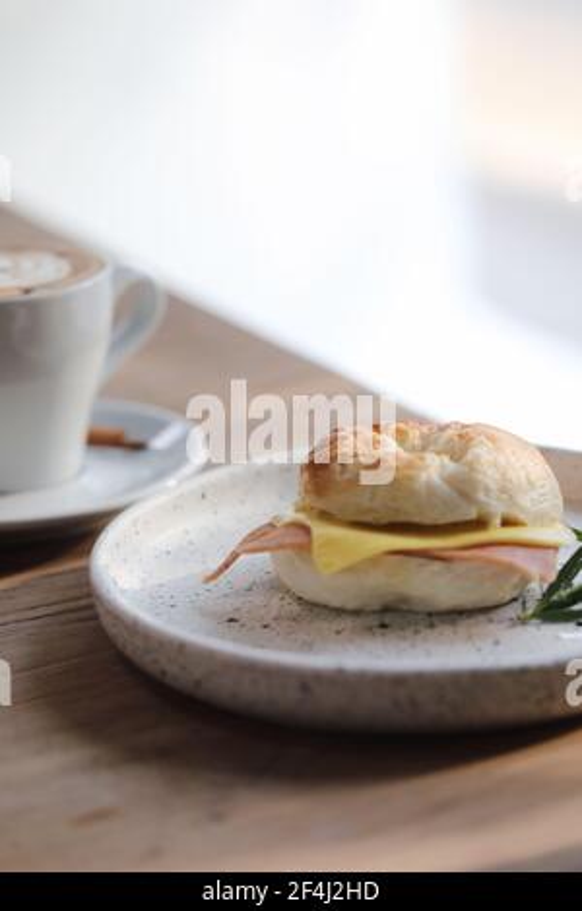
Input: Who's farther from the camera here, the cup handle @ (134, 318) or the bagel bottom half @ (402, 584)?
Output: The cup handle.
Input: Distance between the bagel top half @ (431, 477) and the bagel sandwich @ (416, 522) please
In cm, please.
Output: 1.7cm.
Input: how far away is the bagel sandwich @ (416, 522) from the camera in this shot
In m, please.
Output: 0.843m.
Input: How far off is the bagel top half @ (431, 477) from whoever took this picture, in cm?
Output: 84.1cm.
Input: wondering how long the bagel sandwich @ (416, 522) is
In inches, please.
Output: 5.2in.
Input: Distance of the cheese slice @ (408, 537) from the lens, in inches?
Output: 32.7in.
